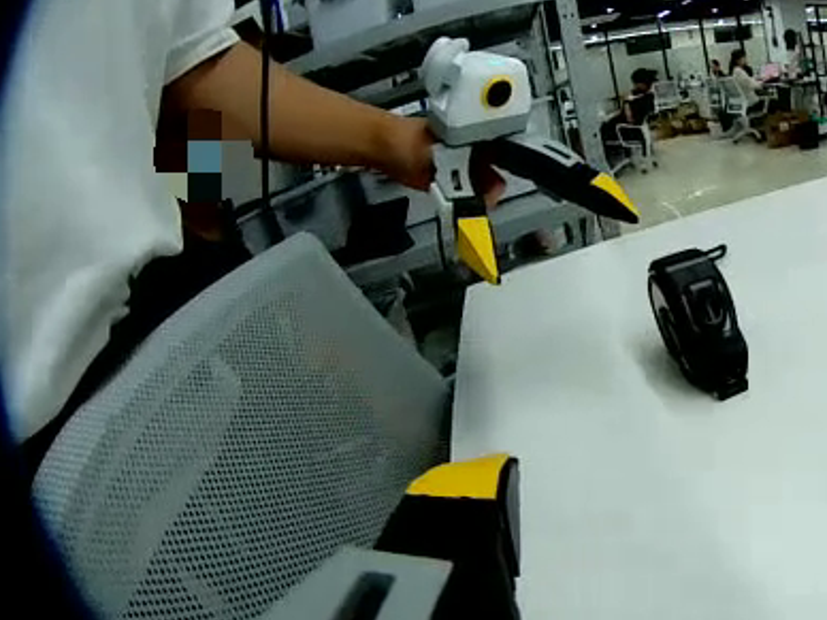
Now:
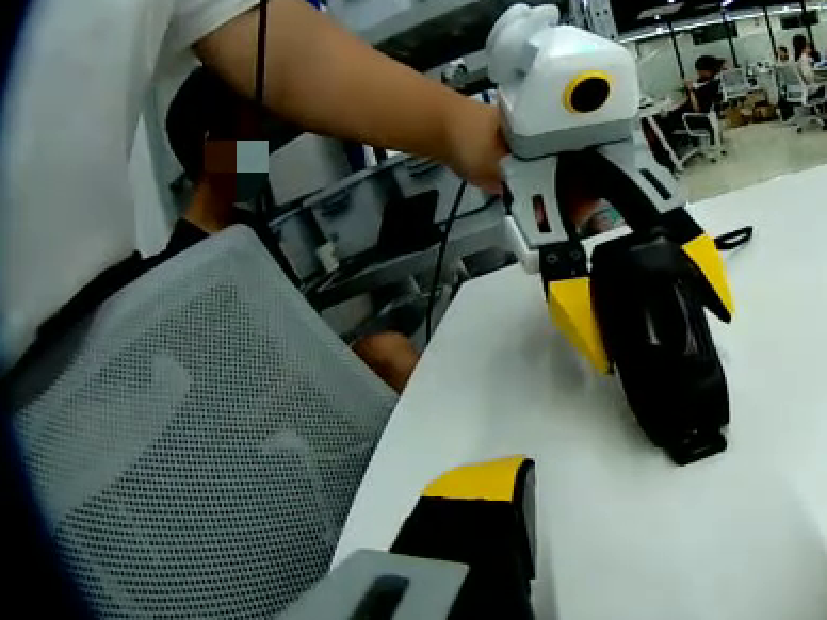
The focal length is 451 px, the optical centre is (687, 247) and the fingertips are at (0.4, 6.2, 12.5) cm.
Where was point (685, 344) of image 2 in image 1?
[723, 330]
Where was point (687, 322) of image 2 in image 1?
[725, 315]
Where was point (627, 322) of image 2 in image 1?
[681, 322]
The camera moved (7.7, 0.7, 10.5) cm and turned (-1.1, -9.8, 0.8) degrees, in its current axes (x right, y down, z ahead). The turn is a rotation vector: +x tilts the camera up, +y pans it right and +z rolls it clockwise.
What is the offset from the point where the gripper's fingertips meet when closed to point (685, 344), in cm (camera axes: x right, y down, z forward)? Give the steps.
Match in image 1: (723, 330)
Lens distortion: small
Without the rotation = (723, 330) rotated by (1.1, 9.8, -0.8) degrees = (803, 322)
Shift in x = 803 - 685 = 118 px
Pixels from centre = 803 - 687 = 116 px
Depth = (focal length × move right - pixels from centre × move ahead) / shift = (451 × 7.7 - 116 × 10.5) / 118 = (3472.7 - 1218) / 118 = 2254.7 / 118 = 19.1 cm
Right of the camera = (x - centre x) × depth / focal length = (685 - 687) × 19.1 / 451 = -0.1 cm
Down from the camera = (y - centre y) × depth / focal length = (344 - 247) × 19.1 / 451 = 4.1 cm
From the fingertips = (right, down, depth) - fingertips = (-0.1, 4.1, 19.1) - (0.4, 6.2, 12.5) = (-0.5, -2.1, 6.6) cm
If I closed now, would that point be between the fingertips? no
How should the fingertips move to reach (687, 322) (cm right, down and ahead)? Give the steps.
Match in image 1: (725, 315)
Lens distortion: small
Without the rotation = (725, 315) rotated by (1.1, 9.8, -0.8) degrees = (805, 307)
Shift in x = 805 - 687 = 118 px
Pixels from centre = 805 - 687 = 118 px
Depth = (focal length × move right - pixels from centre × move ahead) / shift = (451 × 7.7 - 118 × 10.5) / 118 = (3472.7 - 1239) / 118 = 2233.7 / 118 = 18.9 cm
Right of the camera = (x - centre x) × depth / focal length = (687 - 687) × 18.9 / 451 = 0.0 cm
Down from the camera = (y - centre y) × depth / focal length = (322 - 247) × 18.9 / 451 = 3.1 cm
From the fingertips = (right, down, depth) - fingertips = (0.0, 3.1, 18.9) - (0.4, 6.2, 12.5) = (-0.4, -3.1, 6.4) cm
If I closed now, would that point be between the fingertips? no
